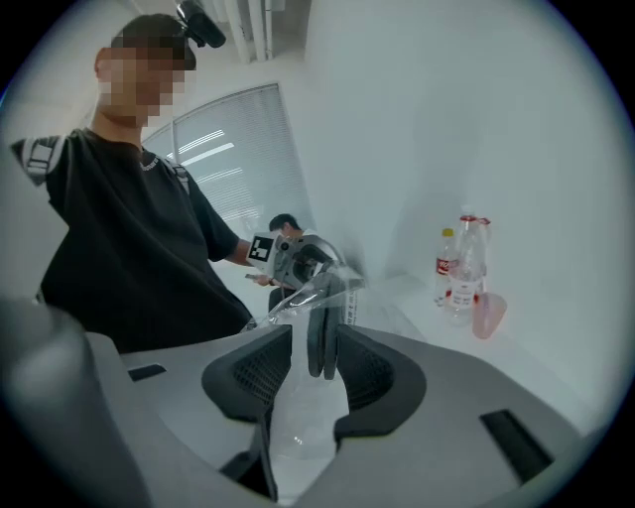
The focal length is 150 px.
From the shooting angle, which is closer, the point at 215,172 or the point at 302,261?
the point at 302,261

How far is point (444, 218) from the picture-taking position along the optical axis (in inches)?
13.49

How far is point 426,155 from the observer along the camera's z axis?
1.073 feet

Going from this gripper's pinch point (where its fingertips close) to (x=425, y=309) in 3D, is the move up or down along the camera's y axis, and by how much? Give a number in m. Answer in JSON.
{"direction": "down", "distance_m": 0.131}

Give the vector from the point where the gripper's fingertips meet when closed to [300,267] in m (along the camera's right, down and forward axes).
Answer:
(-0.027, -0.021, 0.200)

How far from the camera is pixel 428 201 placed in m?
0.39

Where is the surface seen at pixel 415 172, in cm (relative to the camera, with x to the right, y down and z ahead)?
(31.3, -25.3, 39.2)

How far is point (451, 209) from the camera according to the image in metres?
0.31

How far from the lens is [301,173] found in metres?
1.19

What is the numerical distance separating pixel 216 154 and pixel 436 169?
5.217ft

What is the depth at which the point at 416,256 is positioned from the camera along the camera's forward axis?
20.17 inches

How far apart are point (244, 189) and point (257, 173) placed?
0.591ft

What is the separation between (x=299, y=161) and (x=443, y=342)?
1399 mm

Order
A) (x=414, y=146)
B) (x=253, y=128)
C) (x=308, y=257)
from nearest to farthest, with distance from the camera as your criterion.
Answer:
(x=308, y=257)
(x=414, y=146)
(x=253, y=128)

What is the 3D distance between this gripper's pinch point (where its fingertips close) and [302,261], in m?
0.20

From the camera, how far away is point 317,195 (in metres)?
1.23

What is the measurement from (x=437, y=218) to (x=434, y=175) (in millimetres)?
128

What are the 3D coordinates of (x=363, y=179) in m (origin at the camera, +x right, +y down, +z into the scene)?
(0.222, -0.342, 0.646)

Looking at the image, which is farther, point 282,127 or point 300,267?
point 282,127

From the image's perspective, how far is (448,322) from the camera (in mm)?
317

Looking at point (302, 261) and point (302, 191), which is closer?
point (302, 261)

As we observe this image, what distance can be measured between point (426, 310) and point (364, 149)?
660mm

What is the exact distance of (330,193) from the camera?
996 mm

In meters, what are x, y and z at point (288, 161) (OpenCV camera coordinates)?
(-0.239, -0.768, 1.146)

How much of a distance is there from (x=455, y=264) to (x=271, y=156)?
139.6cm

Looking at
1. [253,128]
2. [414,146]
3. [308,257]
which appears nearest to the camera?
[308,257]

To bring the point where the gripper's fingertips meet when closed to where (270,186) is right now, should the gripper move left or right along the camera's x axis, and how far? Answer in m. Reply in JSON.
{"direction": "left", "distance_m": 0.390}
